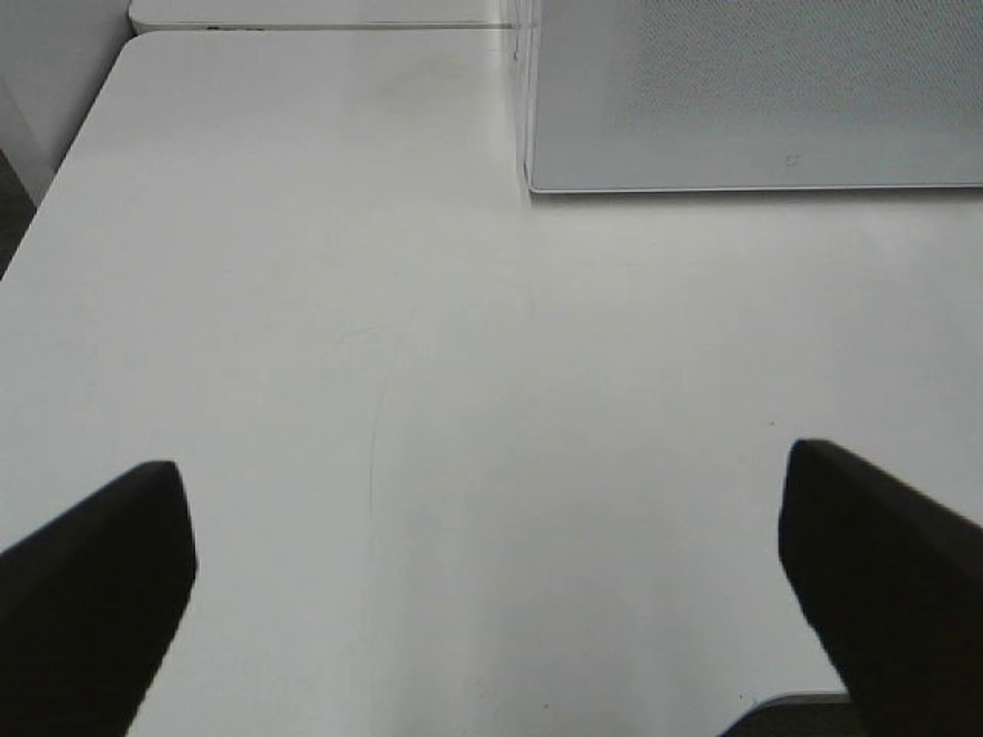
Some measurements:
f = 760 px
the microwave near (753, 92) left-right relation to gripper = Right.
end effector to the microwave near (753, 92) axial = 39.7 cm.
